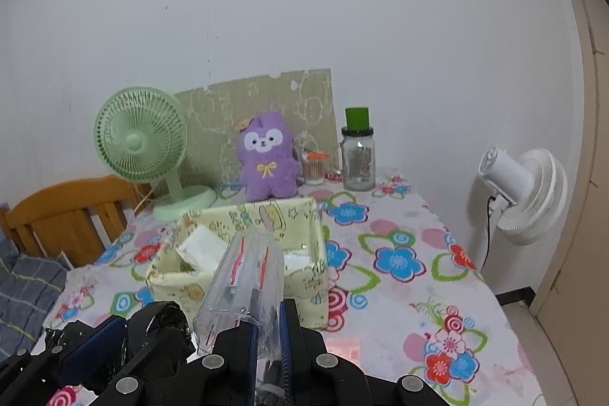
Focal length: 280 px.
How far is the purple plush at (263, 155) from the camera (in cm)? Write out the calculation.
Real span ≈ 12.7 cm
Edge pixels: (238, 159), (292, 152)
Span in pixels = √((292 - 238)² + (159 - 152)²) = 54 px
Depth = focal length × real span / span in pixels = 280 × 12.7 / 54 = 65.9 cm
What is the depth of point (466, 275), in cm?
32.2
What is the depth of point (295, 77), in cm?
60.1
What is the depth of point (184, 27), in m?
0.535
